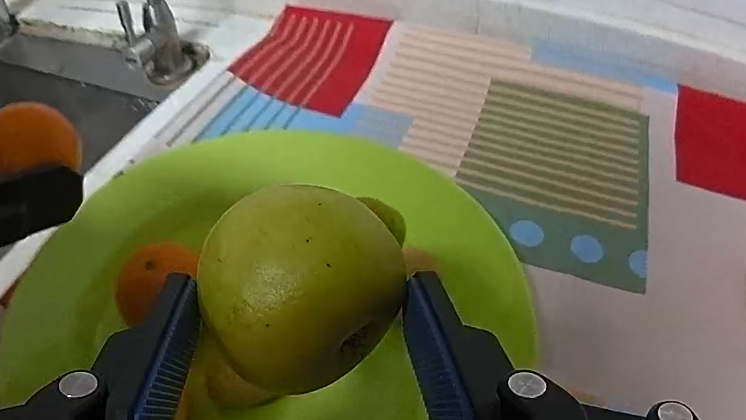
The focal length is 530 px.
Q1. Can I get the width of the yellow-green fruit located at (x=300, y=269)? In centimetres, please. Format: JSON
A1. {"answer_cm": 4.5}

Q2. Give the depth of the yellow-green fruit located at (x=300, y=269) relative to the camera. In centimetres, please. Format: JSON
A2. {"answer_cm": 10.0}

